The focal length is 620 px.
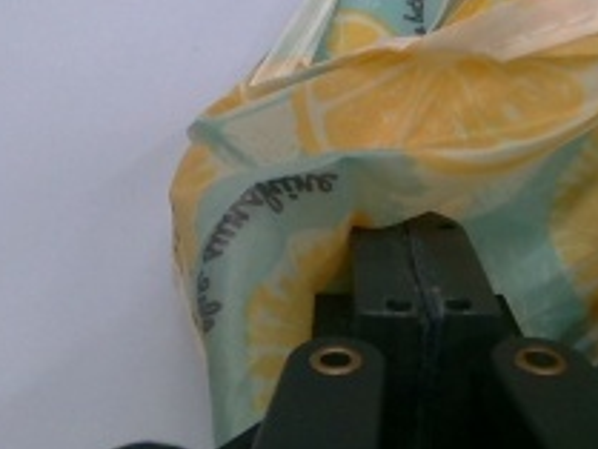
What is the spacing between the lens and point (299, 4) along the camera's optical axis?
18.1 cm

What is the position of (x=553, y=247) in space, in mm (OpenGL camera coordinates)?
(40, -4, -94)

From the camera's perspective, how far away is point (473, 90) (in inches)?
3.74

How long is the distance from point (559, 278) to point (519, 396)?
35 mm

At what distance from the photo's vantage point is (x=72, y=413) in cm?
12.9

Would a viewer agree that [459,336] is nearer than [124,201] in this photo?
Yes

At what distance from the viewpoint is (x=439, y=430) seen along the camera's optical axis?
0.079 m

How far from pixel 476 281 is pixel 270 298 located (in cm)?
3.1

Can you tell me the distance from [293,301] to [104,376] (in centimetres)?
5.8

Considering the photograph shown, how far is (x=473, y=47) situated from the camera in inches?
3.75

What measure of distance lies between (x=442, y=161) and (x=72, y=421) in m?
0.091

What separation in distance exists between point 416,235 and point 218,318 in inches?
1.29

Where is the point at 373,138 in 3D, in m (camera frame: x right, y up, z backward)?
(0.012, 0.013, -0.095)

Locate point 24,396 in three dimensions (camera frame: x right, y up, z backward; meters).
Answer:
(-0.057, -0.036, -0.132)

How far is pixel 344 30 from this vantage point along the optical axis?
0.152m

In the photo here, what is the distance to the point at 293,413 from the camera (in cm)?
6.3

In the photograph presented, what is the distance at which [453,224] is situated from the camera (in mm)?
96

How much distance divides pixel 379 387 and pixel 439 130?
1.75 inches

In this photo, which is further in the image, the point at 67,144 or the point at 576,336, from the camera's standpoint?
the point at 67,144

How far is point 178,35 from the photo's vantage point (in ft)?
0.585

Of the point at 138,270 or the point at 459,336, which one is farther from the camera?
the point at 138,270
